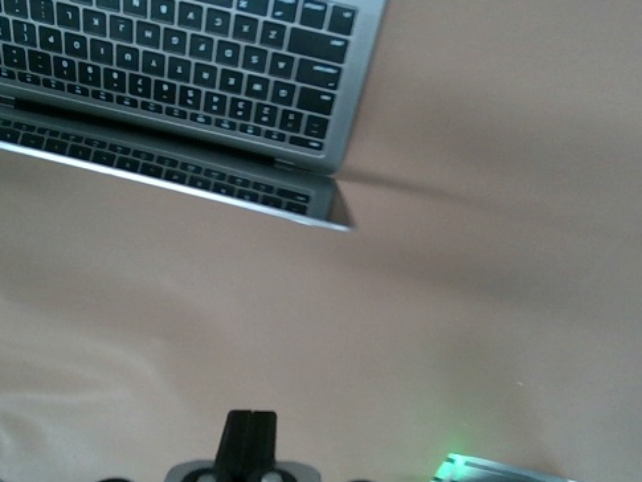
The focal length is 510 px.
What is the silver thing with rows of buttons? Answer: It is an open laptop.
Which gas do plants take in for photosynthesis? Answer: Plants take in carbon dioxide.
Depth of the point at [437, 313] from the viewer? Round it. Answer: approx. 47 centimeters
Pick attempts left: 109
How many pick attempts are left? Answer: 109 pick attempts
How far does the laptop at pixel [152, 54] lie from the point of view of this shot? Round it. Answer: approx. 36 centimeters
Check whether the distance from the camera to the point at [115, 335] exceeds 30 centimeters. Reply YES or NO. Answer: YES
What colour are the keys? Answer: The keys are black.
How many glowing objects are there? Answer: There is one glowing object.
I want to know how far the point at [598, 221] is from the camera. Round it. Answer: approx. 41 centimeters
